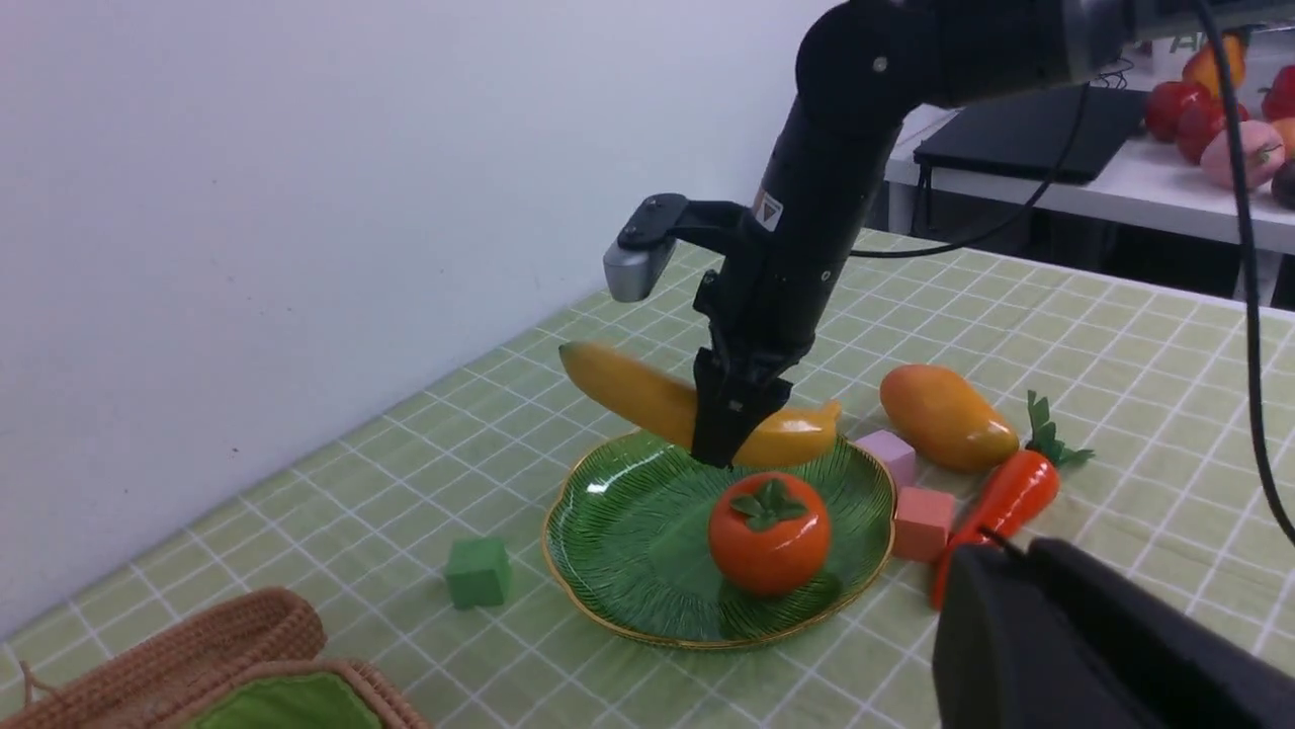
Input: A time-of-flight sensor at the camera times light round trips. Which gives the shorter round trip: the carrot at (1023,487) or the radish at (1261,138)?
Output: The carrot
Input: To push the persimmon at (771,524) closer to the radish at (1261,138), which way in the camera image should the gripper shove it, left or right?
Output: Right
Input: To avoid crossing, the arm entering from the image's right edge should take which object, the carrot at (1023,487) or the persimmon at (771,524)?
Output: The carrot
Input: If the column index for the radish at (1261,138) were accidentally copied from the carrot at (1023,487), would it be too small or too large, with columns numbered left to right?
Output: Too small
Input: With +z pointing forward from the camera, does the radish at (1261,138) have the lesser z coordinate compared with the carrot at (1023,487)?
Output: No
